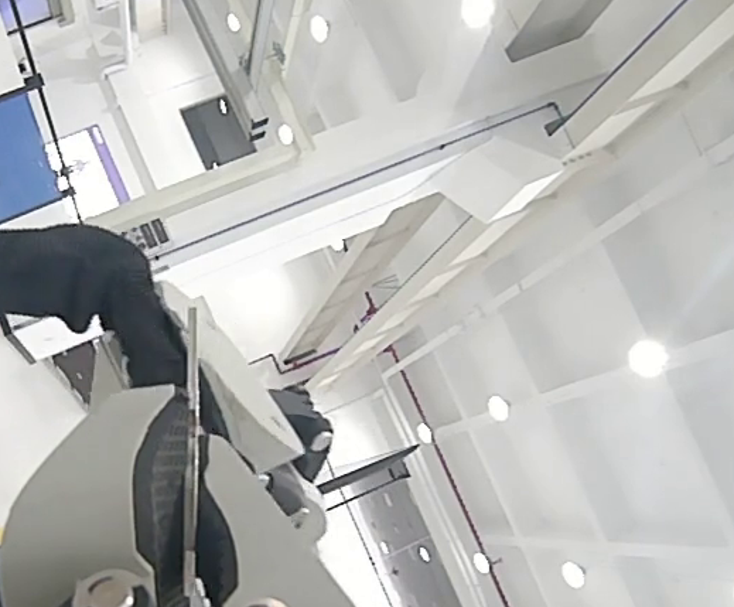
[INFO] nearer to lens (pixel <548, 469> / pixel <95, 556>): pixel <95, 556>
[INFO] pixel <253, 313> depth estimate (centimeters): 675
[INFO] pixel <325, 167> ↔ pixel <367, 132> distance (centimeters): 32
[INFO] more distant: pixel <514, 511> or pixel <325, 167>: pixel <514, 511>
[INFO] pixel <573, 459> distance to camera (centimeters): 508
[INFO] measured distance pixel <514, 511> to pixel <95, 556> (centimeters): 617
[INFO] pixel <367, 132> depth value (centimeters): 452
